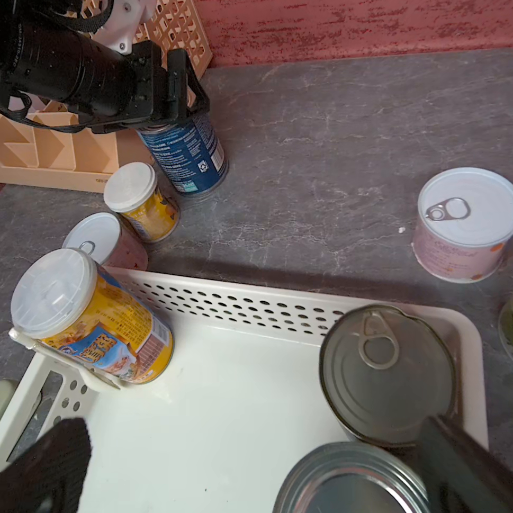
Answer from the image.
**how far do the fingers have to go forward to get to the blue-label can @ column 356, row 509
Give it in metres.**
0.04

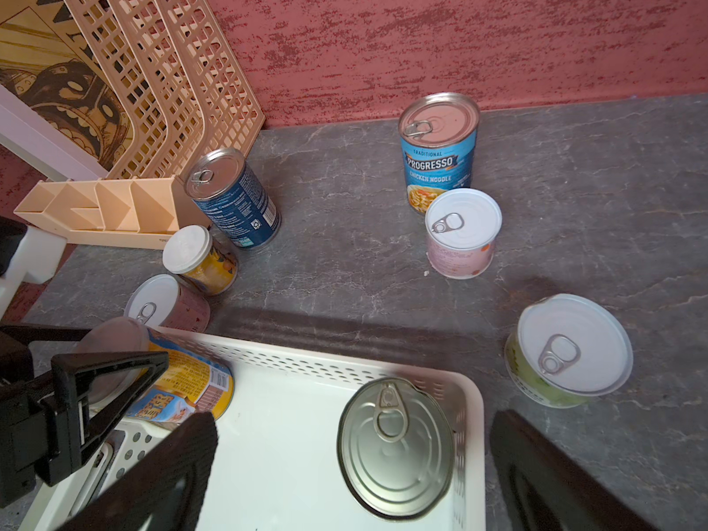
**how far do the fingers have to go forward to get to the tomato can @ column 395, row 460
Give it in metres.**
0.05

